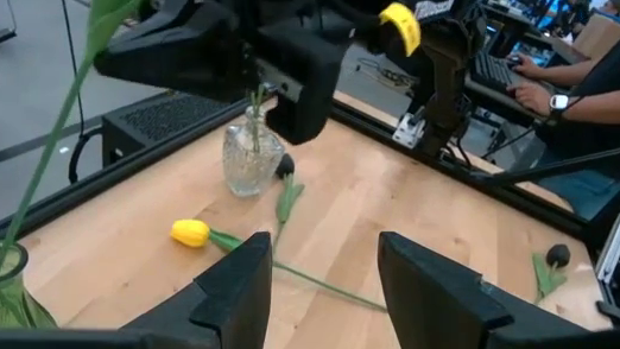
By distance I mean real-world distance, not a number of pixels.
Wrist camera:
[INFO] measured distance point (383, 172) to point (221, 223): 37.0 centimetres
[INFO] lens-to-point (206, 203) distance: 53.3 centimetres
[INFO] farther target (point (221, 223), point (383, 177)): Point (383, 177)
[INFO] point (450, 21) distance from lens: 51.7 centimetres
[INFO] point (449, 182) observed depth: 81.8 centimetres
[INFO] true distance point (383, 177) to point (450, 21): 31.4 centimetres
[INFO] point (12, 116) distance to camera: 182.4 centimetres
